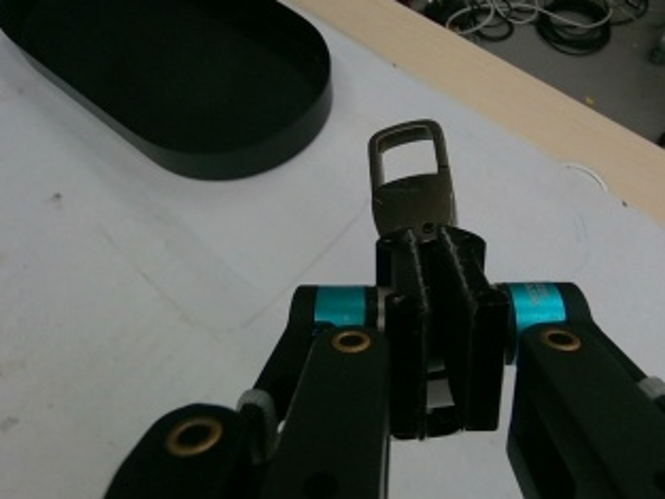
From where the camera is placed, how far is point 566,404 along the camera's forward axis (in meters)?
0.057

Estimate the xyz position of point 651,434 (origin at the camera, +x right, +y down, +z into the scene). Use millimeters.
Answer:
(37, 22, 50)

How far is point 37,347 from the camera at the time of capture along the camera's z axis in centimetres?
27.8

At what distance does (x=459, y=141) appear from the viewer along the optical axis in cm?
32.3

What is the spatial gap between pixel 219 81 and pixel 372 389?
35.0 cm

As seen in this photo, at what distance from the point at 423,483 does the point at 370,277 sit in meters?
0.116

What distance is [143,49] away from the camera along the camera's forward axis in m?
0.388

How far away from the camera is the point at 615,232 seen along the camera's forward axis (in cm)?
27.9

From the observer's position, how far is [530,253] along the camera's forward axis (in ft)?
0.910

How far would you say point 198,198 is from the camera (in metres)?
0.317

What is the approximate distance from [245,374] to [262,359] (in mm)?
12

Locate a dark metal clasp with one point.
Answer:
(411, 177)

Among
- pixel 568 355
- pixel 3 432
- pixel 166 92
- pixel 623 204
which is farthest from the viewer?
pixel 166 92

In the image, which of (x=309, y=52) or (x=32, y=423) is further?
(x=309, y=52)

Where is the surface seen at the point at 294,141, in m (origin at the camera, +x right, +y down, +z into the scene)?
(-0.025, -0.073, 0.313)

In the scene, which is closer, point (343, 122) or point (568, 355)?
point (568, 355)

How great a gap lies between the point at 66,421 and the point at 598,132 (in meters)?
0.401

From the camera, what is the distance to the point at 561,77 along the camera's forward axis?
118.9 centimetres
